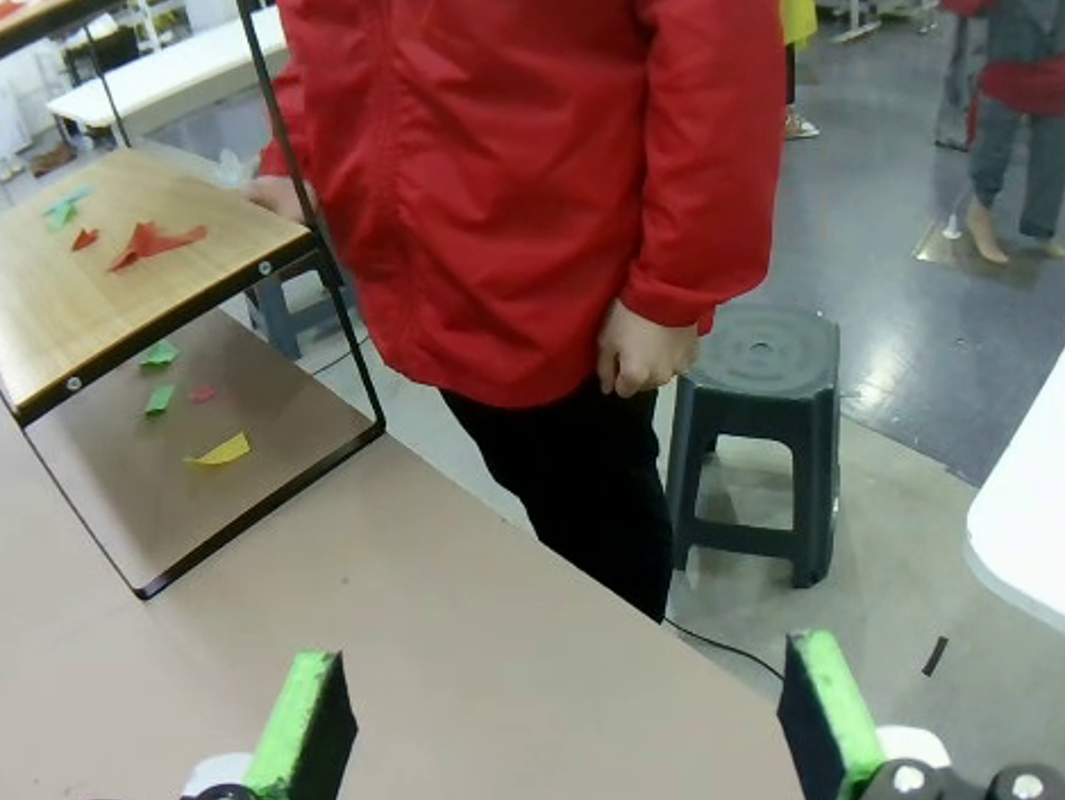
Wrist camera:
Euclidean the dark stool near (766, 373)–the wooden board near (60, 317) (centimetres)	106.0
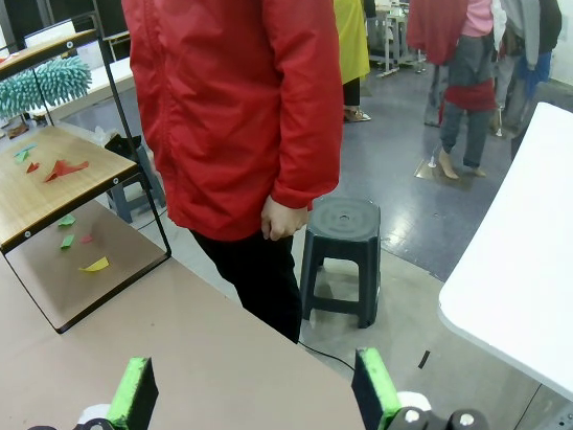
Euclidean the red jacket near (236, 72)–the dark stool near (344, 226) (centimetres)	87.0
